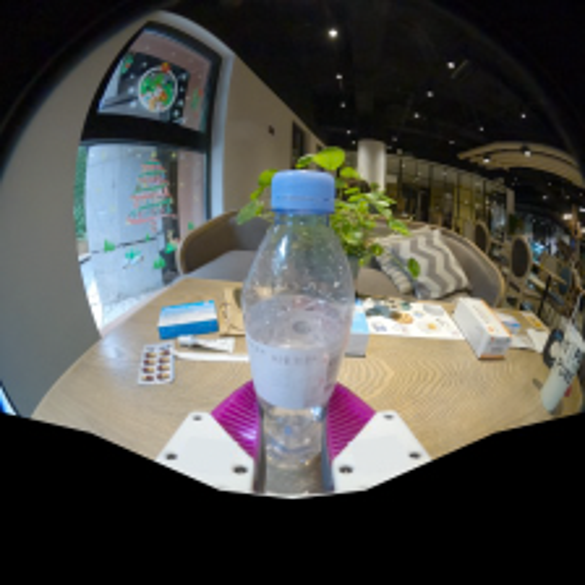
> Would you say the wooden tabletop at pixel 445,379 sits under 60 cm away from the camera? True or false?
true
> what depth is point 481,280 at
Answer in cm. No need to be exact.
95 cm
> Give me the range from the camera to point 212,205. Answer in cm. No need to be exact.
163 cm
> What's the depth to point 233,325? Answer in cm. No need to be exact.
36 cm
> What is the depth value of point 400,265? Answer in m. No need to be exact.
1.13 m
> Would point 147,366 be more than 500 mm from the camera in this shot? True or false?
false
